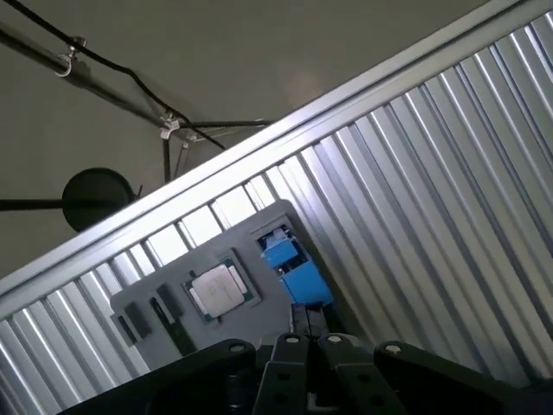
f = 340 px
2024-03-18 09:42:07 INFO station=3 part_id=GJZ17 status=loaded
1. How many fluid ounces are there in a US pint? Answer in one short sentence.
There are 16 US fluid ounces in a US pint.
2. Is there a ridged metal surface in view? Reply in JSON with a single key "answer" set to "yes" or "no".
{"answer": "yes"}
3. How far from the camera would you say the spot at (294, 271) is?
18.7 cm
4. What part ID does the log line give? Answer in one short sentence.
The part ID in the log line is GJZ17.
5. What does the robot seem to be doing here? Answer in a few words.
Handling parts on a grey board
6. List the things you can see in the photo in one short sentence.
I can see a black gripper, a grey board with a square silver chip and a blue part, a ridged metal surface, dark cables and a dark round object.
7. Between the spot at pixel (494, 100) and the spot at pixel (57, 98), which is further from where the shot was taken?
the spot at pixel (57, 98)
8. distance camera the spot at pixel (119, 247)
33.7 cm
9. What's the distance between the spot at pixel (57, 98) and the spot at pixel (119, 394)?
133.1 cm
